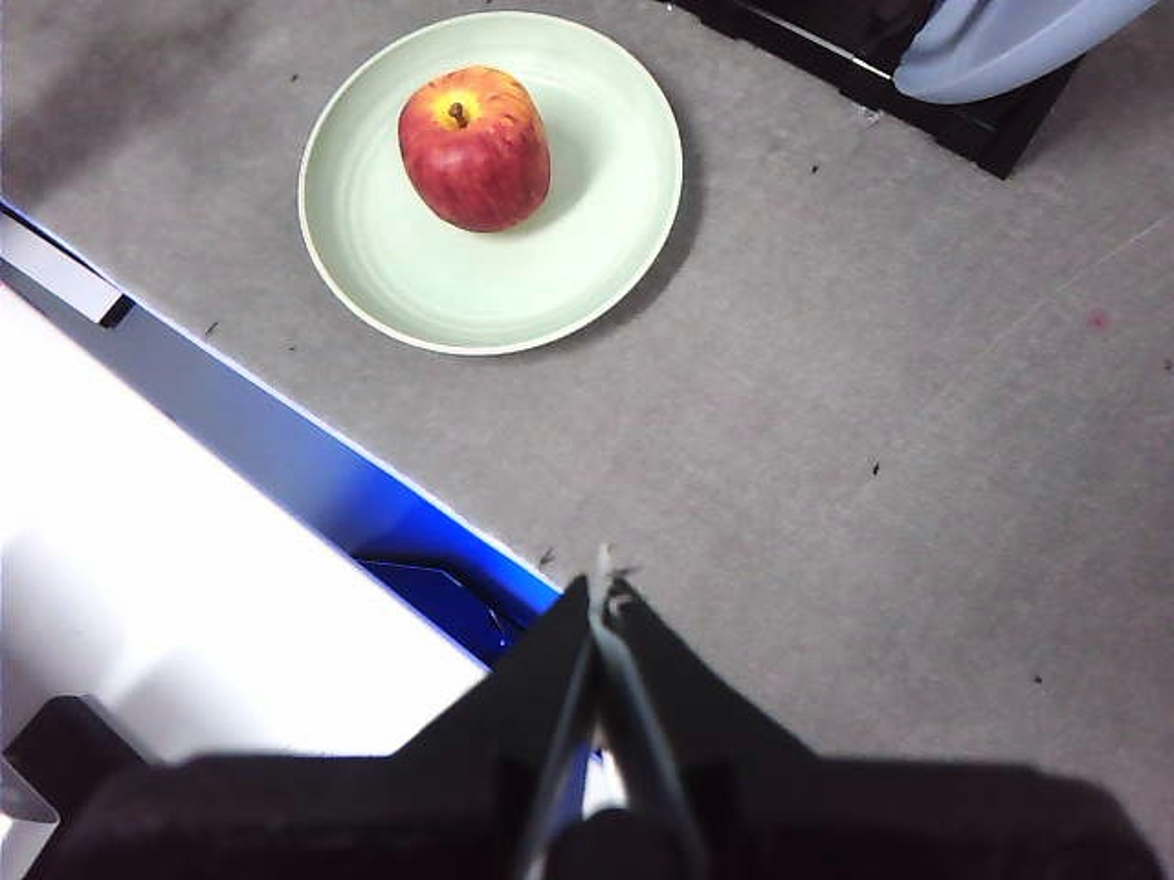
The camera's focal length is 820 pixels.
Is the apple at (474,151) narrower than 10 cm or not? (yes/no)
Yes.
Vertically in the image, from the apple at (474,151) to the green plate at (437,285): up or down?
down
